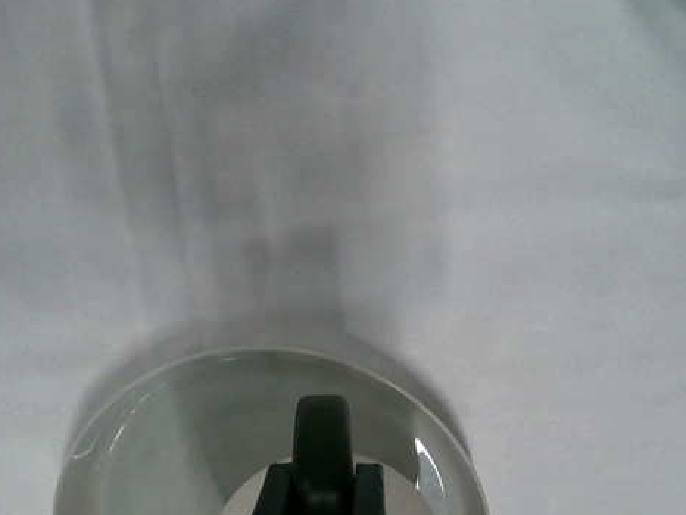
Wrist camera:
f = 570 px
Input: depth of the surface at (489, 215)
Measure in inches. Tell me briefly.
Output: The z-distance from the camera to the surface at (489, 215) is 8.5 inches.
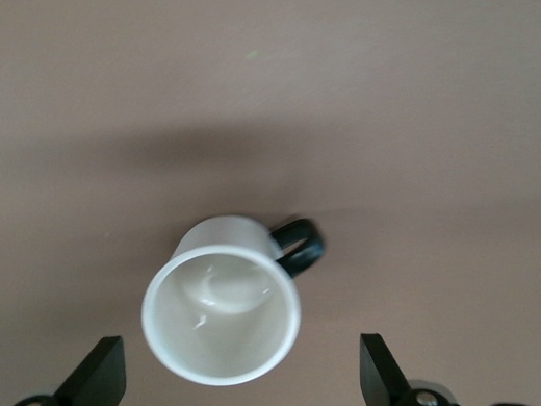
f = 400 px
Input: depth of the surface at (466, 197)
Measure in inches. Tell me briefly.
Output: The z-distance from the camera to the surface at (466, 197) is 12.5 inches.
